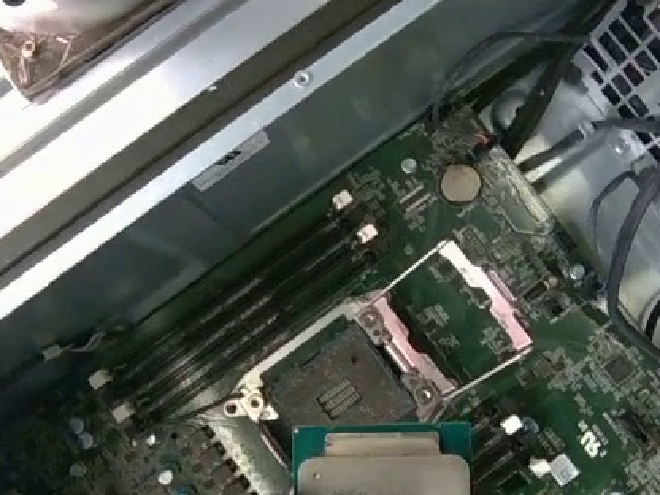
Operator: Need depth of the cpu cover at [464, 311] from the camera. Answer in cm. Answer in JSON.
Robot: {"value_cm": 31.6}
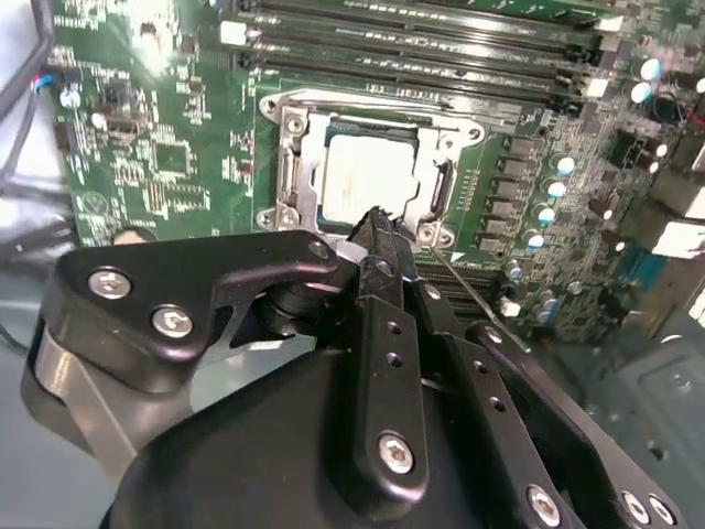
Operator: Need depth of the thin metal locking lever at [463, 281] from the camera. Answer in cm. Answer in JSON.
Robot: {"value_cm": 23.7}
